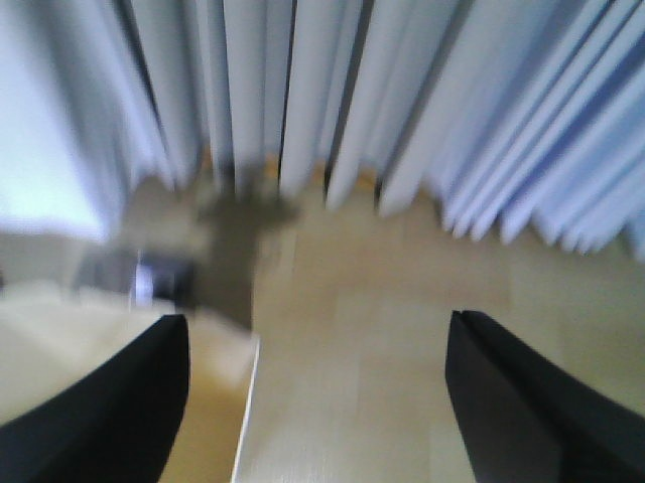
[request] What's the depth to the point at (75, 259) in mm? Digits only.
[reply] 1076
[request] 2600 mm: is the point at (232, 140) farther than that from the camera? Return a boolean.
[reply] False
[request] Can you tell how far the point at (266, 288) is from the camera in mm? Digits only.
[reply] 1099
